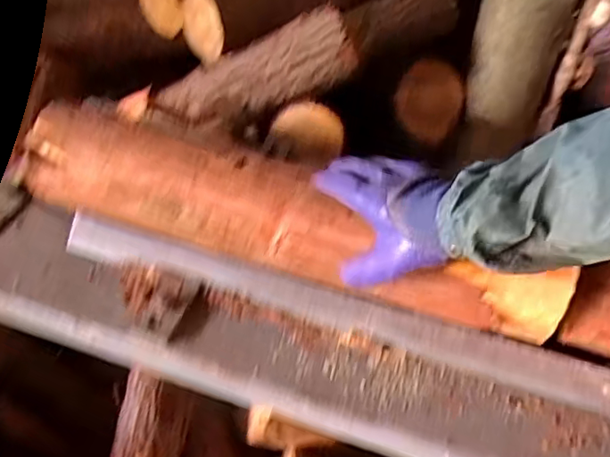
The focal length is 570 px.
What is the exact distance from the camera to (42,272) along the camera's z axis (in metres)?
0.61

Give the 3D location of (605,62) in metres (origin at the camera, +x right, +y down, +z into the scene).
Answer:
(0.795, -0.439, 1.494)

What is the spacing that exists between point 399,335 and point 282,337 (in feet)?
0.39

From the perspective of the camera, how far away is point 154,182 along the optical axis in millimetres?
569

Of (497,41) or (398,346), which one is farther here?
(497,41)

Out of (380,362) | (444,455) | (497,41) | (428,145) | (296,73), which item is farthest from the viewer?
(428,145)

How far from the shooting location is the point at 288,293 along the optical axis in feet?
1.94

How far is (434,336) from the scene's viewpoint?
0.56 meters

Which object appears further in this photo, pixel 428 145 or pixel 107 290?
pixel 428 145

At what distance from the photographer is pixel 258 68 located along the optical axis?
0.99 meters

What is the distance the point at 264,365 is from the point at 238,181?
0.18 metres

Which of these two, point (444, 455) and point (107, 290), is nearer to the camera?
point (444, 455)

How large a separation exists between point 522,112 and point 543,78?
0.290ft

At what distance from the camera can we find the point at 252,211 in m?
0.55

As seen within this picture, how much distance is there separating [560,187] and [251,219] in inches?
11.10

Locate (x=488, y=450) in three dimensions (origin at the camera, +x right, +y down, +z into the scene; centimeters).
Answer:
(16.0, 19.3, 49.4)

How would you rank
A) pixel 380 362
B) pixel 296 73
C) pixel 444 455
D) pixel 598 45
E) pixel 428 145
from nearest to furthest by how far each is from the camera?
pixel 444 455
pixel 380 362
pixel 296 73
pixel 428 145
pixel 598 45

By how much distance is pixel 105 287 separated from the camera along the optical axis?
1.991ft

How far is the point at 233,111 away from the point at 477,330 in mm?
611

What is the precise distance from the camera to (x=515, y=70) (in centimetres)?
114.2

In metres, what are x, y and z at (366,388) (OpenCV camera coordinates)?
(0.057, 0.150, 0.531)

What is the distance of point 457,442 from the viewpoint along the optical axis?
0.50 meters

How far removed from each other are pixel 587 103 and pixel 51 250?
1.47m
